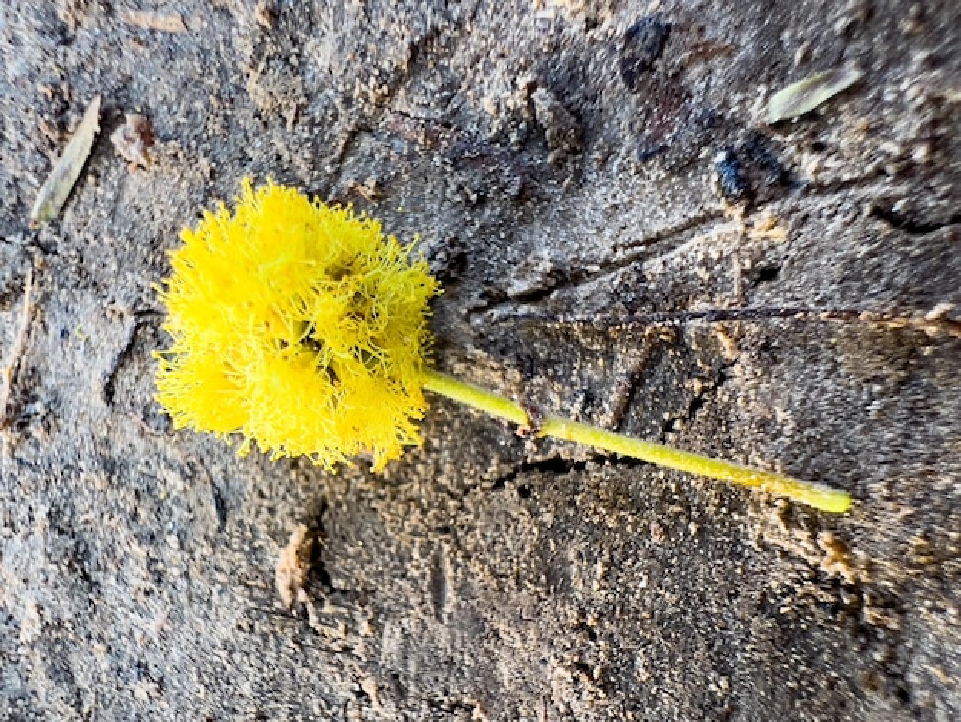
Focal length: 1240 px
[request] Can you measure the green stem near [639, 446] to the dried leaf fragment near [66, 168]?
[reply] 3.0 cm
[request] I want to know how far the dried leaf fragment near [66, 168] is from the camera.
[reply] 5.8 cm
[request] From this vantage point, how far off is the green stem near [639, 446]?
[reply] 5.1 cm
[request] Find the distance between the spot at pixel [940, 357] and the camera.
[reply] 4.9 cm
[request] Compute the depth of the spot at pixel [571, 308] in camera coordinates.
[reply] 5.3 cm
